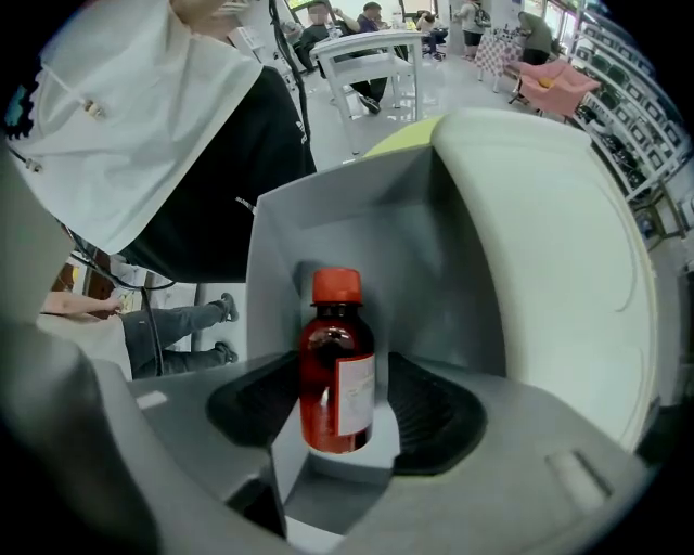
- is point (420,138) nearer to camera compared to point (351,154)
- yes
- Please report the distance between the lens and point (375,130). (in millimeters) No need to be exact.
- 1166 mm
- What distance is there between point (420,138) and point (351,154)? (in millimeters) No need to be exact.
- 1285 mm
